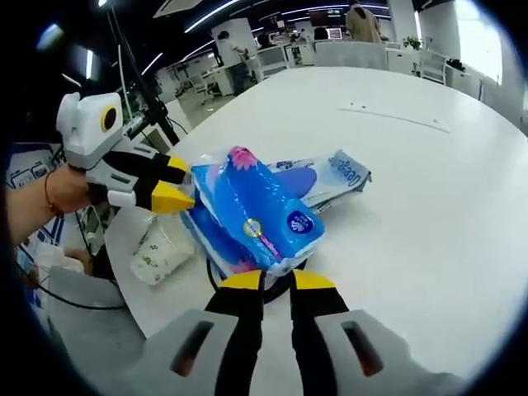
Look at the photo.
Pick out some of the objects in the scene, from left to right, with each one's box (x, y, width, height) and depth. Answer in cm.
1. white paper cup: [131, 214, 64, 71]; 16.1 cm
2. white blue plastic package: [182, 148, 188, 128]; 15.9 cm
3. white office chair: [189, 75, 24, 31]; 364.4 cm
4. white office chair: [257, 46, 31, 34]; 217.4 cm

